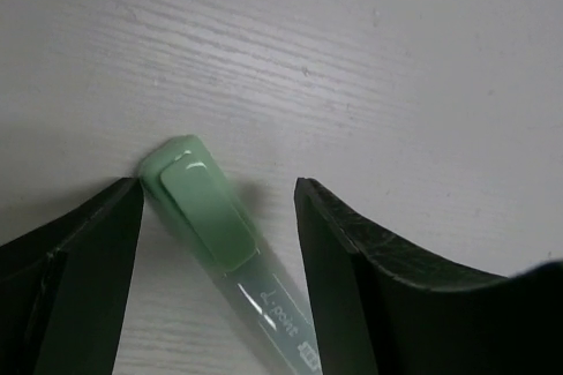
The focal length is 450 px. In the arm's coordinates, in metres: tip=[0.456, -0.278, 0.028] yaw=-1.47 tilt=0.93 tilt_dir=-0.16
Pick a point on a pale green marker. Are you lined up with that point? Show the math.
Pale green marker: pixel (204, 215)
Where the gripper would land, going straight down: (216, 185)
Error right in the picture ≈ -0.005 m
Error up in the picture ≈ -0.009 m
Picture right, in the arm's axes = (cos(yaw), sin(yaw)) = (cos(-1.47), sin(-1.47)) = (0.101, -0.995)
Picture up, in the arm's axes = (-sin(yaw), cos(yaw)) = (0.995, 0.101)
Move = error right * picture right + error up * picture up = -0.005 * (0.101, -0.995) + (-0.009) * (0.995, 0.101) = (-0.009, 0.004) m
New position = tip + move = (0.456, -0.278) + (-0.009, 0.004) = (0.447, -0.274) m
Distance to move = sqrt((-0.009)^2 + 0.004^2) = 0.010 m
Lined up (within 0.02 m)? 0.010 < 0.02, so yes
